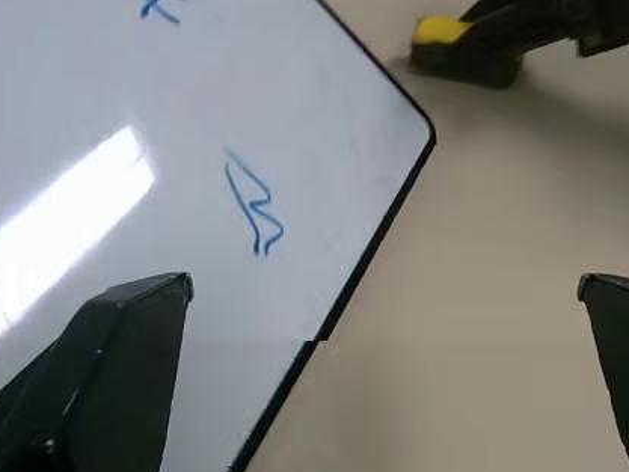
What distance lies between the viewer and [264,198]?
0.700ft

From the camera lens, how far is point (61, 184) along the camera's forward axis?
172 millimetres

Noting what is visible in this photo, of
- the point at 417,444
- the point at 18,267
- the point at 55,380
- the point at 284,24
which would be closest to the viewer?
the point at 55,380

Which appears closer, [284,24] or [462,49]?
[284,24]

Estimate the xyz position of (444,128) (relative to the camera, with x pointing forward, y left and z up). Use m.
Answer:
(0.322, -0.070, 0.058)

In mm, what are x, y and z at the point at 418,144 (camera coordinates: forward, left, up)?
(282, -49, 43)

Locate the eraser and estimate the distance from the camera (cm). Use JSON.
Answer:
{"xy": [442, 30], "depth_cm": 34.3}

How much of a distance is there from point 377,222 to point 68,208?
0.12 m

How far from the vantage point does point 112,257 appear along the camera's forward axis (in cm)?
17.2

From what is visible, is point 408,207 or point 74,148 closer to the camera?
point 74,148

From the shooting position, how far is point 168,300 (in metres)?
0.09

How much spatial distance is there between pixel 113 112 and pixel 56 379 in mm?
141

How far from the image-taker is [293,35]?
0.26 meters

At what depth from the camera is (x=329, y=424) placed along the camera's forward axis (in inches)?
7.54

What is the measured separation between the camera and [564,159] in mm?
314

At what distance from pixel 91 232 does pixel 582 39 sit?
0.869 feet

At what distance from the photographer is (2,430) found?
0.202ft

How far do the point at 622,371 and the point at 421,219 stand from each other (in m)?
0.18
